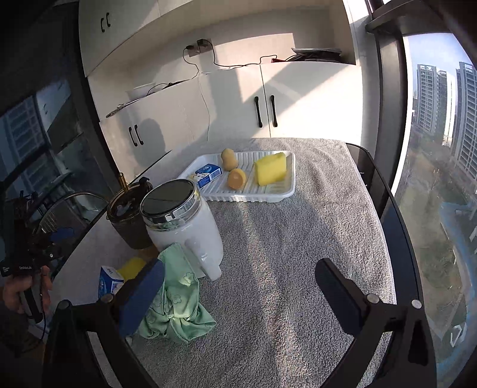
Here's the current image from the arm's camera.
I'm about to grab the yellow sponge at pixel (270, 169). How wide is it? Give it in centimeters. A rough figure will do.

7 centimeters

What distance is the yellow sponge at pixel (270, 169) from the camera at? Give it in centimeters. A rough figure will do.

37 centimeters

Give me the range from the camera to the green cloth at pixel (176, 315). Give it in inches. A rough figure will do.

6 inches

